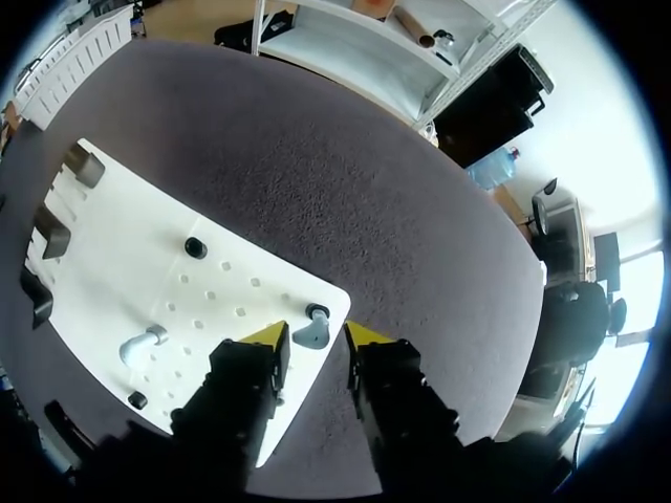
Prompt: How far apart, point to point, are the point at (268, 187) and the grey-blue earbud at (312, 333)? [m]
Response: 0.100 m

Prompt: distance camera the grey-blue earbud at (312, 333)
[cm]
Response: 9.7 cm

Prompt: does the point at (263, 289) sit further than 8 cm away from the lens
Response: yep

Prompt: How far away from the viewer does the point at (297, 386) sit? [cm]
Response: 12.0 cm

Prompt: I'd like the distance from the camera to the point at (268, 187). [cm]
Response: 14.6 cm

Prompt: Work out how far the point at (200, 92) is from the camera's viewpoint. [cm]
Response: 14.7 cm

